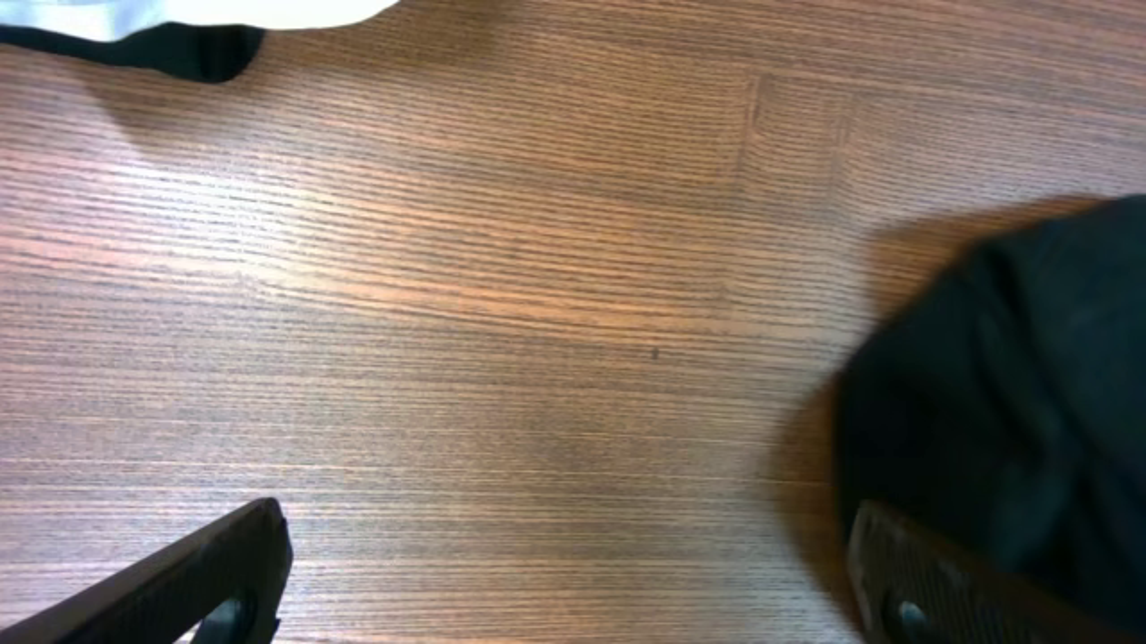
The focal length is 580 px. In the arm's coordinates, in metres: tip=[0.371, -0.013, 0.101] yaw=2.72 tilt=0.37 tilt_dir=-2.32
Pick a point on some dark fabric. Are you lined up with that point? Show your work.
Dark fabric: at (992, 401)
Where the gripper would land: (532, 383)
Gap right in the image ~ 0.177 m
Gap up in the image ~ -0.009 m
Image right, in the arm's axes = (cos(yaw), sin(yaw)) = (cos(2.72), sin(2.72)) = (-0.912, 0.409)
Image up, in the arm's axes = (-sin(yaw), cos(yaw)) = (-0.409, -0.912)
Move = gap right * image right + gap up * image up = 0.177 * (-0.912, 0.409) + (-0.009) * (-0.409, -0.912) = (-0.158, 0.081) m
Goal = tip + move = (0.371, -0.013) + (-0.158, 0.081) = (0.213, 0.068) m
Length of the move = sqrt((-0.158)**2 + 0.081**2) = 0.178 m
Lined up (within 0.02 m)? 0.178 >= 0.02, so no
